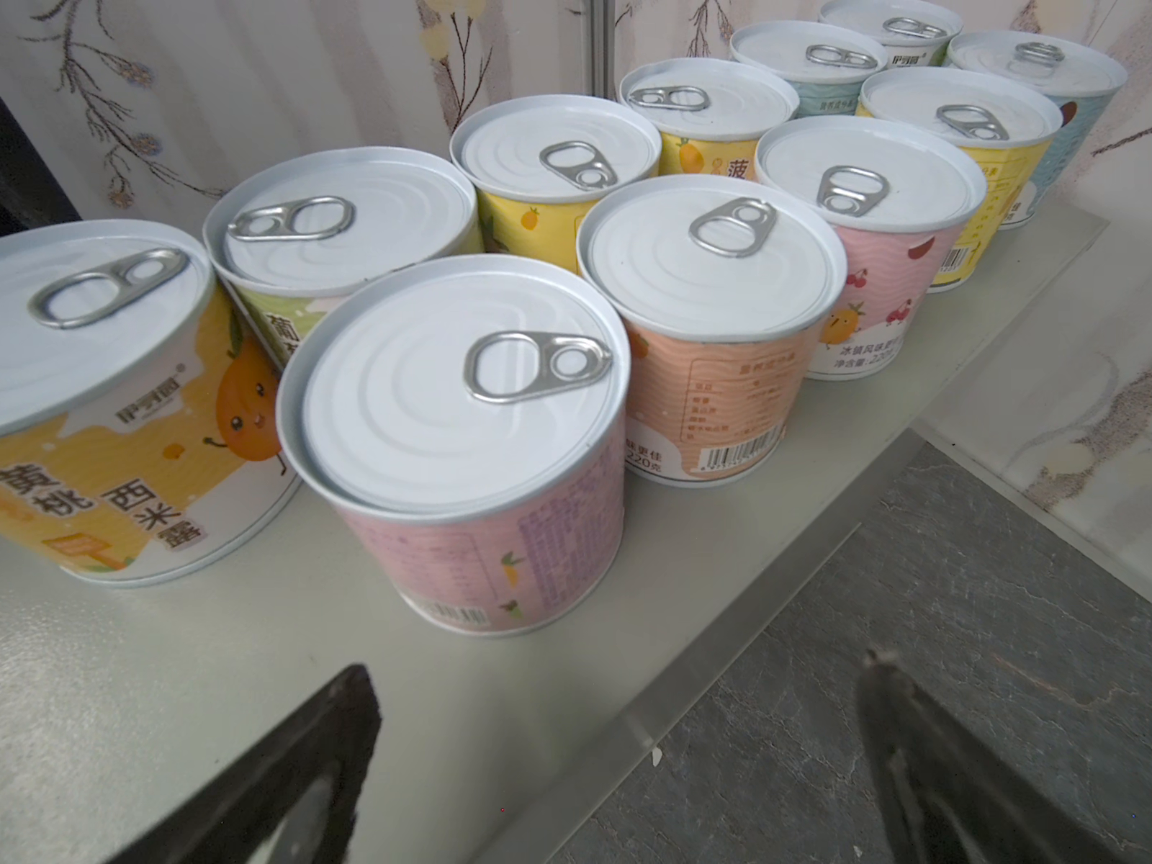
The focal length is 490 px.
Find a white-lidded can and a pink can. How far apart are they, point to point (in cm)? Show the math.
White-lidded can: at (335, 217), depth: about 14.9 cm
Pink can: at (888, 181), depth: about 16.5 cm
Difference across the image: about 17.8 cm
Depth difference = 16.5 - 14.9 = 1.6 cm
Distance = sqrt(difference across the image^2 + depth difference^2) = sqrt(17.8^2 + 1.6^2) = 17.9 cm
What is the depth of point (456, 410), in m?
0.105
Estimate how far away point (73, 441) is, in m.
0.102
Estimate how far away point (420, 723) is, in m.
0.121
